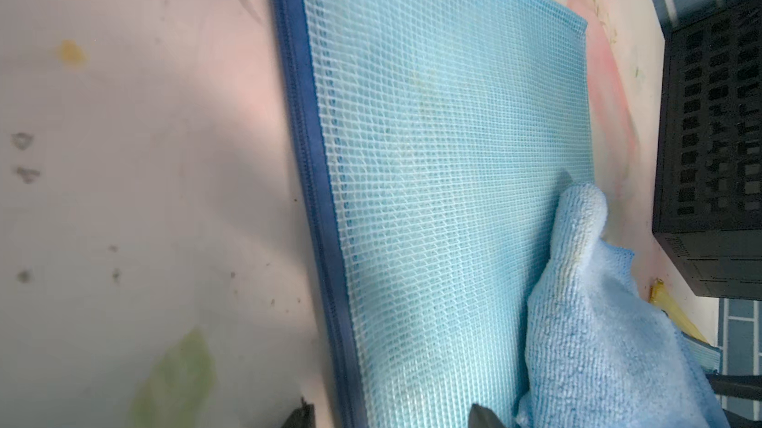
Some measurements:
Operator: Calculate the tool-frame translation, excluding approach, that aligns the gripper with the blue cloth at 622,419.
(A) left 4.4 inches / down 2.1 inches
(B) right 4.4 inches / down 2.1 inches
(C) right 4.4 inches / up 2.1 inches
(D) left 4.4 inches / up 2.1 inches
Robot: B
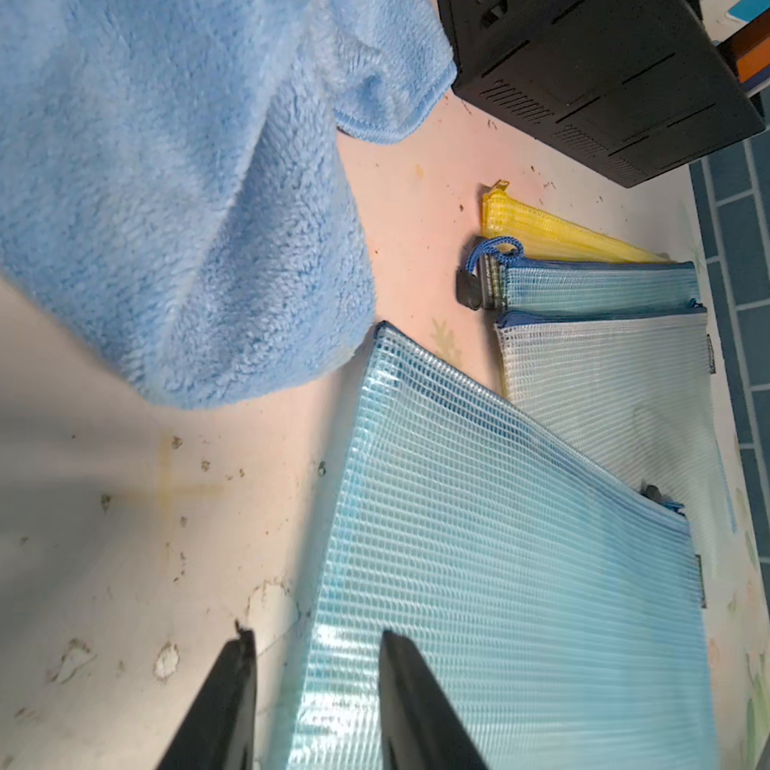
Operator: Calculate the tool-frame translation, excluding approach, that aligns the gripper with the blue cloth at 102,79.
(A) right 1.9 inches / down 3.7 inches
(B) right 1.9 inches / up 3.7 inches
(C) left 1.9 inches / down 3.7 inches
(D) left 1.9 inches / up 3.7 inches
Robot: D
